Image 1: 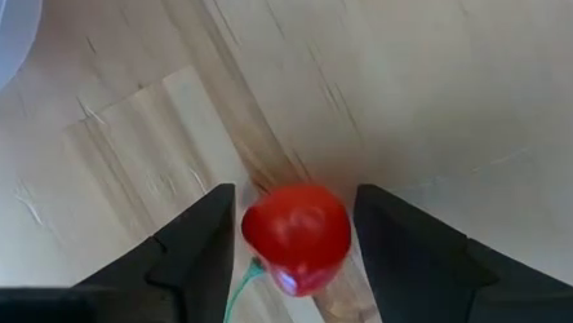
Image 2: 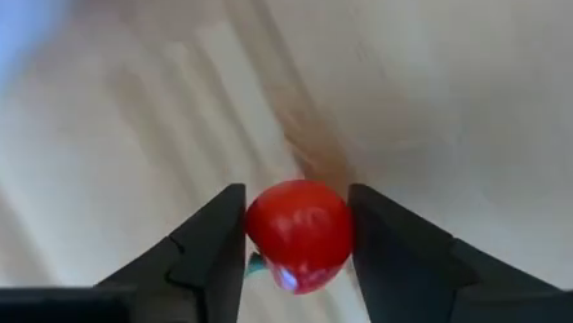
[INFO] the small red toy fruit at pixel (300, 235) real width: 0.9 inches
